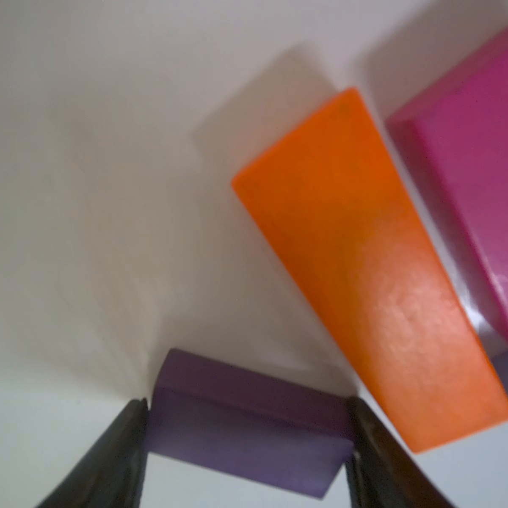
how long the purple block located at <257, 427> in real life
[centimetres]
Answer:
5.8 cm.
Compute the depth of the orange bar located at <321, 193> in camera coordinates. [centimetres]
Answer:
5.5 cm.
